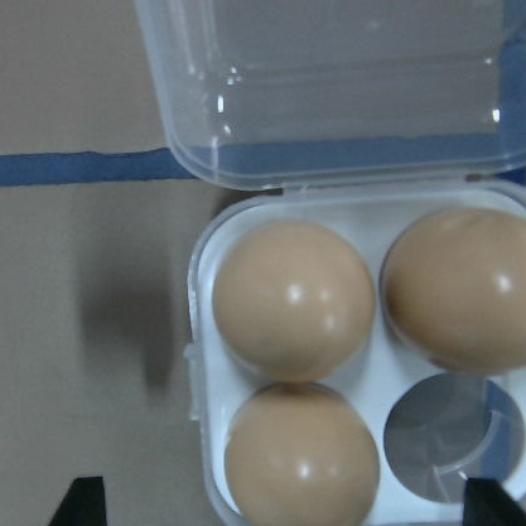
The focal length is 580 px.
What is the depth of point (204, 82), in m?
0.19
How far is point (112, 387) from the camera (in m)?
0.21
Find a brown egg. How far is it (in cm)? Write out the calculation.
Location: (302, 459)
Edges: (225, 466), (379, 466)
Size in pixels = 379 - 225 = 154 px
Real size: about 4.1 cm
Distance from the camera = focal length * real size / size in pixels = 580 * 4.1 / 154 = 15.4 cm
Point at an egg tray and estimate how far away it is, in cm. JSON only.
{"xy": [368, 215], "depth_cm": 16.0}
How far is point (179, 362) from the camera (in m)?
0.20
